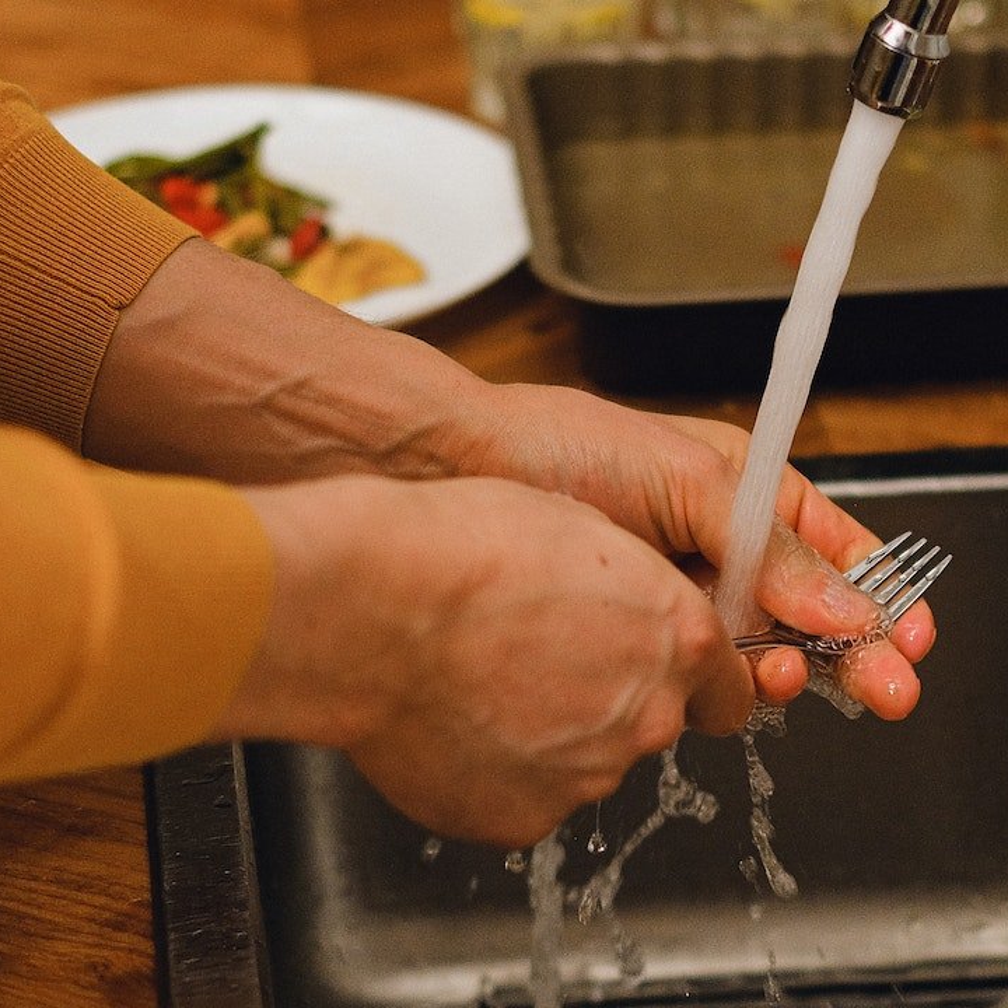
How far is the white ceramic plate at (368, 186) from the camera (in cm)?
151.1
